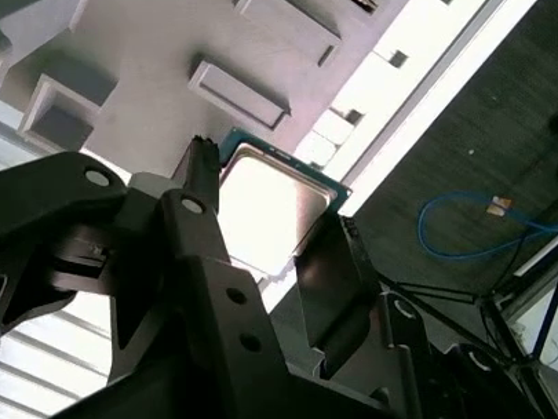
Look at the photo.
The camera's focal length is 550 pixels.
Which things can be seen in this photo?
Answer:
A black gripper, a computer processor, a pale tray-like fixture with raised blocks, a blue cable and some dark metal framework are in view.
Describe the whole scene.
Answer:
A black robotic gripper holds a square computer chip with a shiny metal lid between its fingers. Behind it is a pale fixture with raised rectangular blocks, brightly lit in places. On the right, a blue cable lies on a dark floor near some black framework.
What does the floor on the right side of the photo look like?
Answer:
It is a dark, greyish floor.
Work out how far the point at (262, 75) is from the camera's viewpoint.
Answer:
30.8 centimetres
